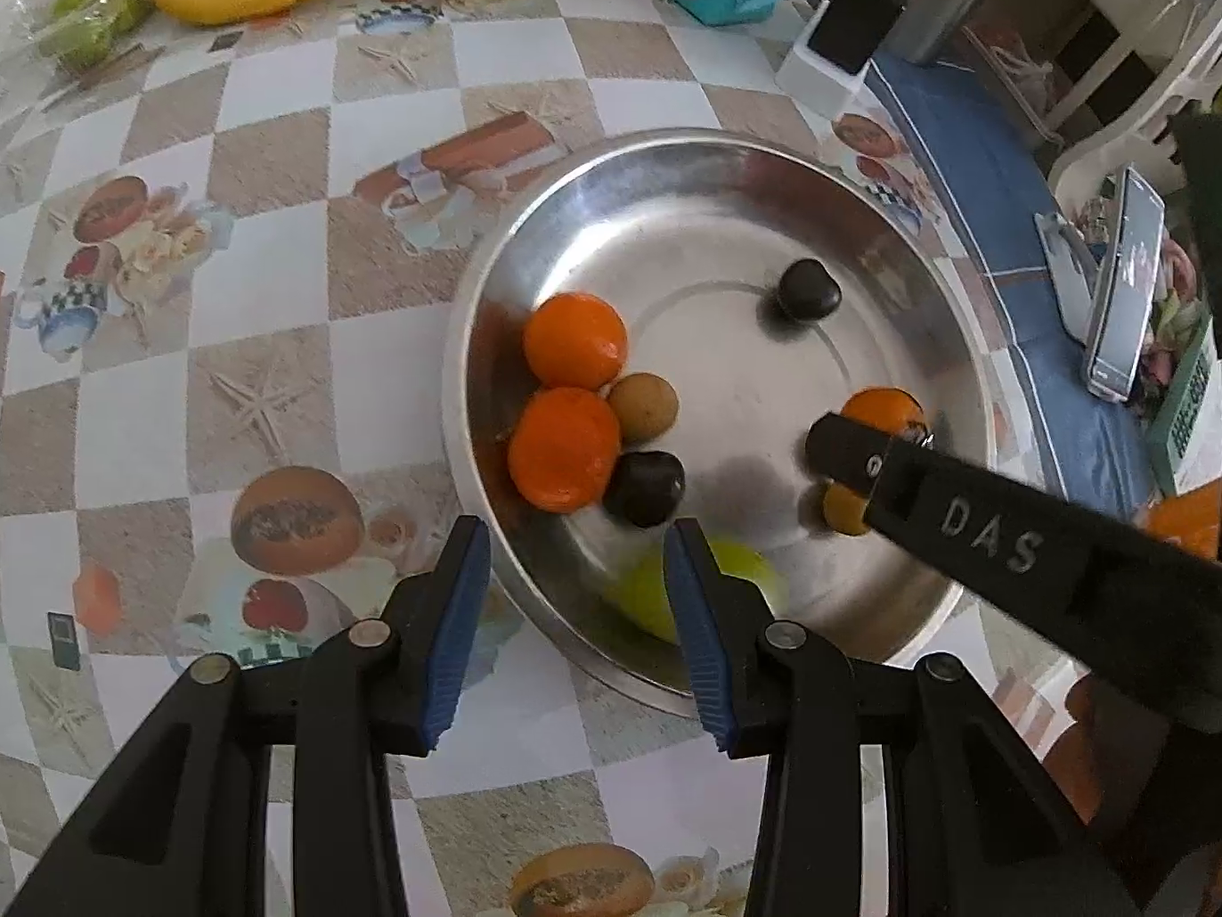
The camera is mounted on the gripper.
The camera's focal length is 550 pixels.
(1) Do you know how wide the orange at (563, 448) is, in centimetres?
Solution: Just about 3.3 cm.
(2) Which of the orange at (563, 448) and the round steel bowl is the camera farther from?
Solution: I'd go with the round steel bowl.
